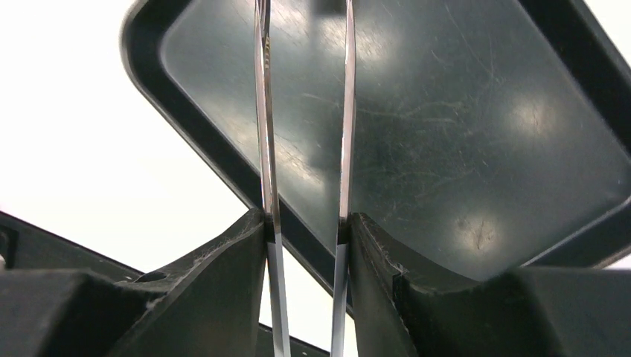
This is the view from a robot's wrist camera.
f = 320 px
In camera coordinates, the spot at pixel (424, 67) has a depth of 223 millimeters.
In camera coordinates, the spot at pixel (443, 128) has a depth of 233 millimeters.
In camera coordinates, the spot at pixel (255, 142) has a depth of 252 millimeters.
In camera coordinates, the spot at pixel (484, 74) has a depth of 219 millimeters.
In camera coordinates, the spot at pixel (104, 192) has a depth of 282 millimeters.
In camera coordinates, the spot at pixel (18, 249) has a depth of 311 millimeters.
